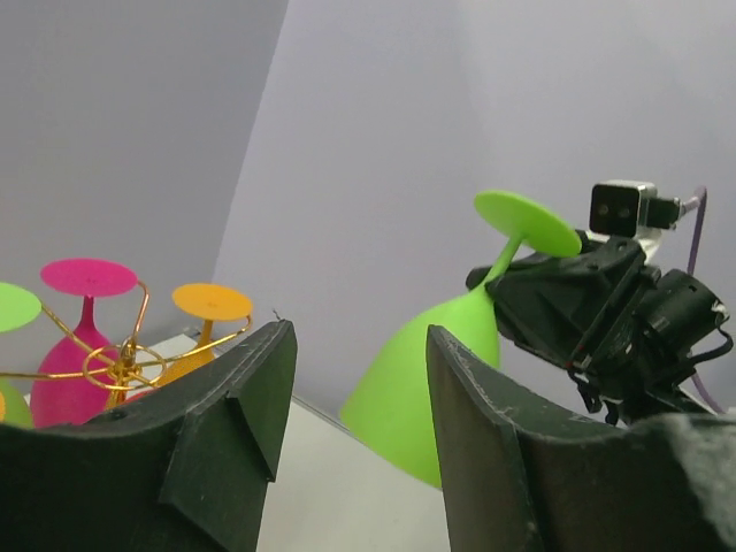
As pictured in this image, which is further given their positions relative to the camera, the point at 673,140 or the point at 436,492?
the point at 436,492

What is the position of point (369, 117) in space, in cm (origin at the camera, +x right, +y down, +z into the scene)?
(-0.6, -30.2, 83.4)

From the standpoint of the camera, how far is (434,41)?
2.557 ft

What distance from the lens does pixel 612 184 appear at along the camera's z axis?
346 mm

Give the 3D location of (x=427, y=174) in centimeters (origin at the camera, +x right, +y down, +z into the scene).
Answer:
(9.9, -19.3, 82.1)

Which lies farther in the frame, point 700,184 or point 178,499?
point 700,184

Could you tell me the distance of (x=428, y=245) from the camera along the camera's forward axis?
0.838 meters

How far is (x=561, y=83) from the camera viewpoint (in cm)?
73.7

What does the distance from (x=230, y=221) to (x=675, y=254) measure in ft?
2.760

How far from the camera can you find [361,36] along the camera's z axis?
81.1 cm

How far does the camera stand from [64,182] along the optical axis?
2.021 feet

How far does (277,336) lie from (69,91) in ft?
2.028

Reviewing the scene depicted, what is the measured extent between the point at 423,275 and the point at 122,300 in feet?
1.827

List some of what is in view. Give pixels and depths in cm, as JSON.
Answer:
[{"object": "green bowl", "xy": [403, 376], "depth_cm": 25.1}]

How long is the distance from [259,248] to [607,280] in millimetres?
766

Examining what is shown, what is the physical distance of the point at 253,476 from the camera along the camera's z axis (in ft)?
0.330

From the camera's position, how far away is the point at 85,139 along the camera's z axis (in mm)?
612

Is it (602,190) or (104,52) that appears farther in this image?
(104,52)
